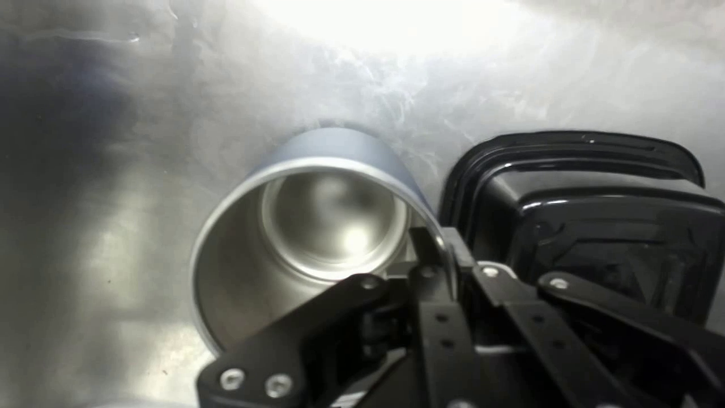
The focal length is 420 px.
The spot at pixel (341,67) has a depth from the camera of 206 mm.
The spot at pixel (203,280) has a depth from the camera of 157 mm.
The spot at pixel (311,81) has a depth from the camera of 208 mm.
